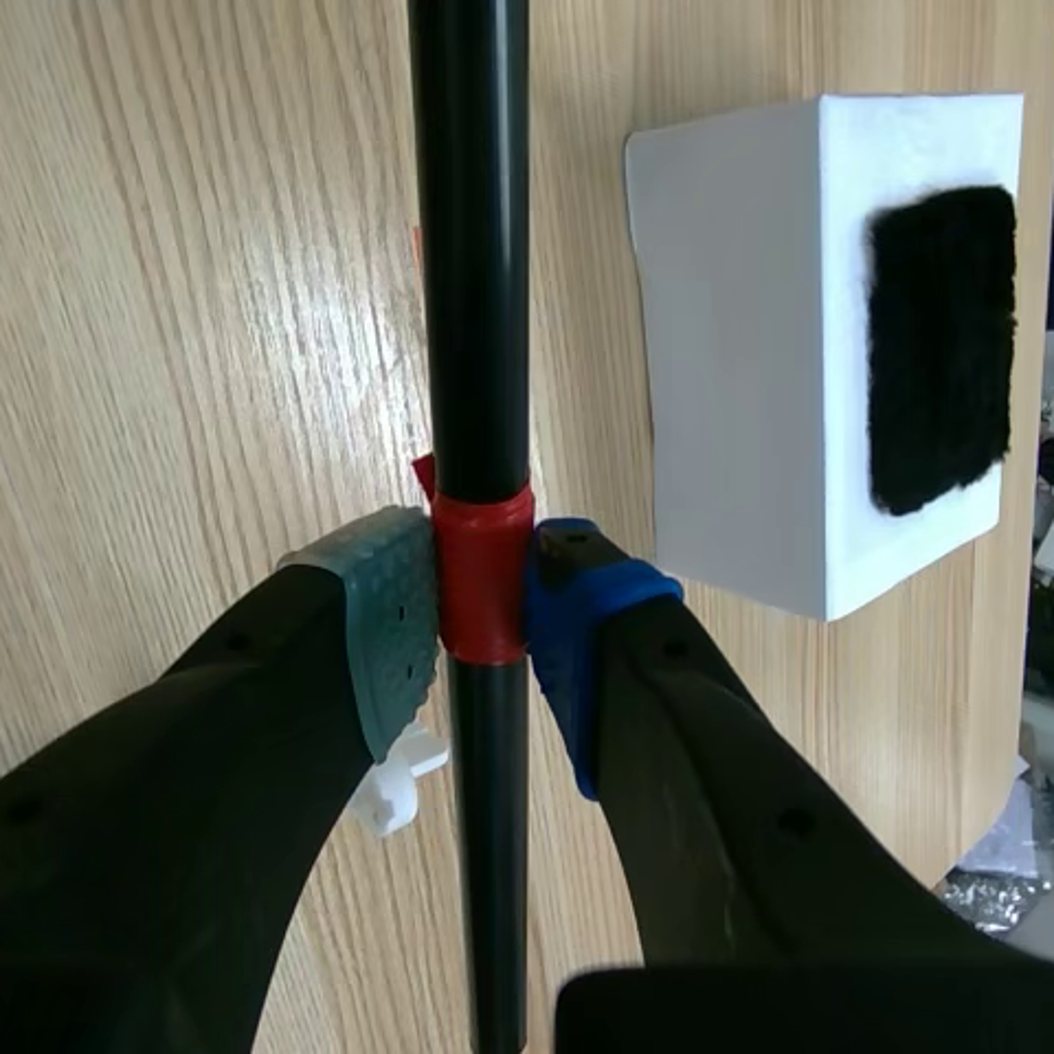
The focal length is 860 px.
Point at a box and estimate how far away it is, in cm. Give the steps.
Location: (752, 203)
Opposite edges: (822, 97), (829, 618)
Size in the image = √((829 − 822)² + (618 − 97)²) = 521 px
Actual size ≈ 15.1 cm
Distance = focal length × actual size / size in the image = 860 × 15.1 / 521 = 24.9 cm
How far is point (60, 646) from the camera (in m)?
0.208
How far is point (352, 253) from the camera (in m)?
0.233
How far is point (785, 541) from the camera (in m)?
0.276
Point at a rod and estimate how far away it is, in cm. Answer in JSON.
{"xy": [468, 42], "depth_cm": 8.1}
